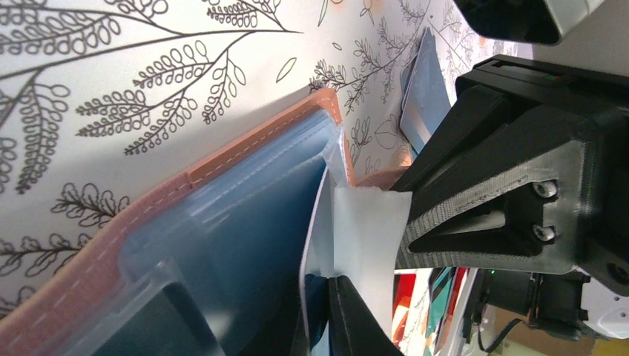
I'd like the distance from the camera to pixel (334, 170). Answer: About 10.3 cm.
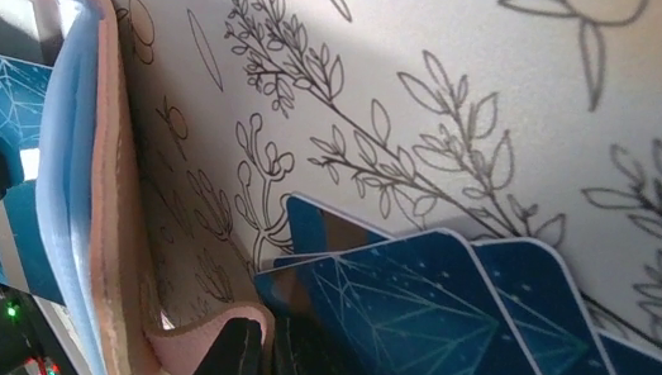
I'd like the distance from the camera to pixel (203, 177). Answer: About 10.6 cm.
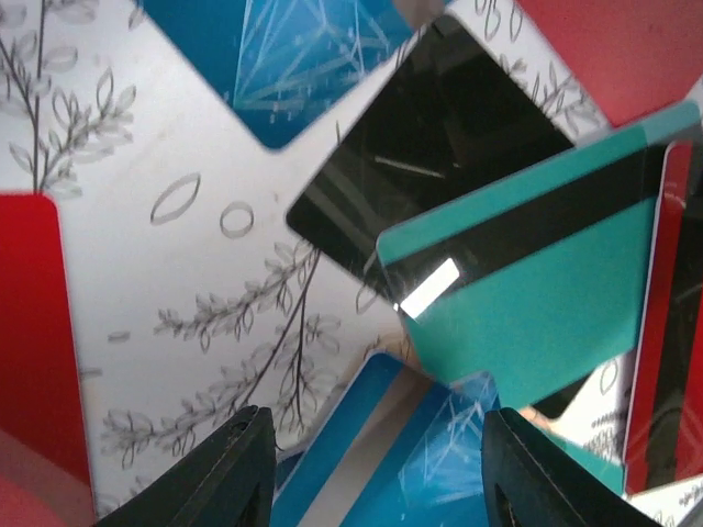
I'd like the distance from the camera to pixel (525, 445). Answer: About 7.2 cm.
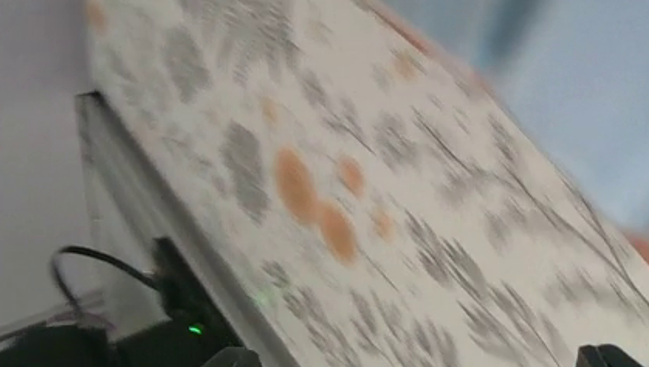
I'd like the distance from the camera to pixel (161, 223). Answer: About 56.2 cm.
